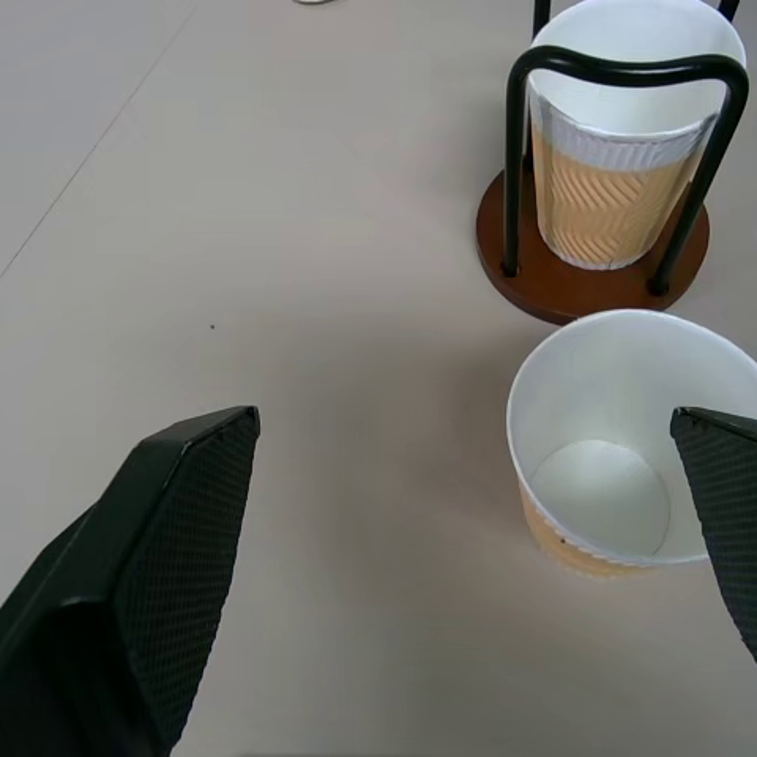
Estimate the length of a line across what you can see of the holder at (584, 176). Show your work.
True span ≈ 7.2 cm
Edges: (505, 158), (703, 204)
Span in the image = sqrt((703 - 505)^2 + (204 - 158)^2) = 203 px
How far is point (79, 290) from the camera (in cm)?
32.2
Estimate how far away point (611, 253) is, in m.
0.264
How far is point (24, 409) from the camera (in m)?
0.296
